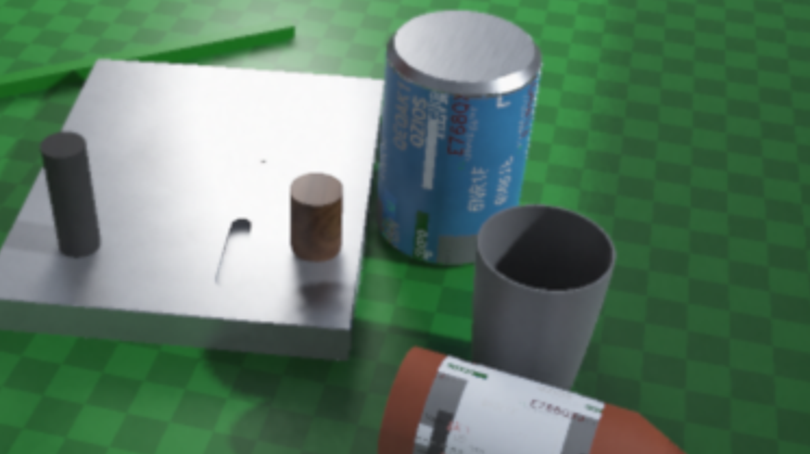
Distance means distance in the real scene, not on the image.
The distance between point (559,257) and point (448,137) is 7.7 cm.
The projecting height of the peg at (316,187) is 3.5 cm.
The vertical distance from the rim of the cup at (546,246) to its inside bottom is 7.5 cm.
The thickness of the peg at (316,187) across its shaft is 2.7 cm.
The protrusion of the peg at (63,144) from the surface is 6.0 cm.
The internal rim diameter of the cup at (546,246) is 5.4 cm.
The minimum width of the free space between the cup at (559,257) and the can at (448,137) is 5.4 cm.
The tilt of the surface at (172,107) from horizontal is 0 deg.
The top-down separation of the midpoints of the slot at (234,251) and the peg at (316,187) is 4.0 cm.
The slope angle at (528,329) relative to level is 87 deg.
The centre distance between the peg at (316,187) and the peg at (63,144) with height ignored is 11.6 cm.
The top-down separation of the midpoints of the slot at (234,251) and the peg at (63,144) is 7.6 cm.
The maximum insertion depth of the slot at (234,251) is 0.5 cm.
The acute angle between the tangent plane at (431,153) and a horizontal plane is 90 deg.
